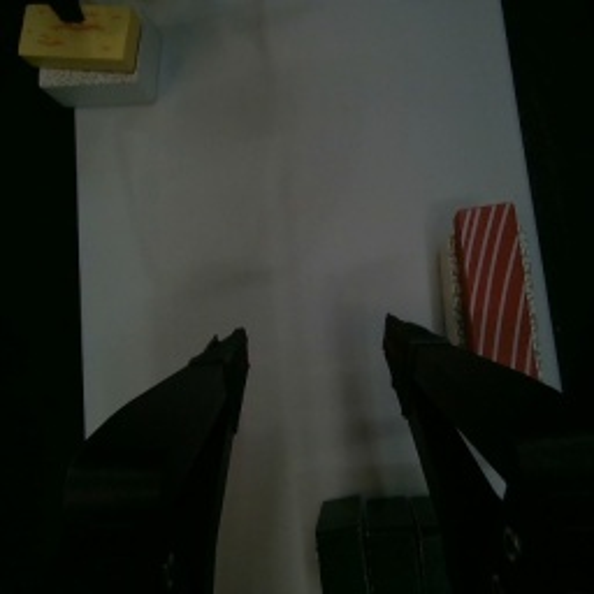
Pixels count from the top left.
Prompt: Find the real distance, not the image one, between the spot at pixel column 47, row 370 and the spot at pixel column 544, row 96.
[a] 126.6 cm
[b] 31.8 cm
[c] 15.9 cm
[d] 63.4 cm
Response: b

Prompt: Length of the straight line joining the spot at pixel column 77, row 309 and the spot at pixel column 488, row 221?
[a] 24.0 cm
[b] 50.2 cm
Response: a

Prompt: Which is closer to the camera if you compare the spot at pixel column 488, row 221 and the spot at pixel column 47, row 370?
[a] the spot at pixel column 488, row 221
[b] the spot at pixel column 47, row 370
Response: a

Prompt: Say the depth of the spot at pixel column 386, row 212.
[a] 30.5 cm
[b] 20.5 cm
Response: b

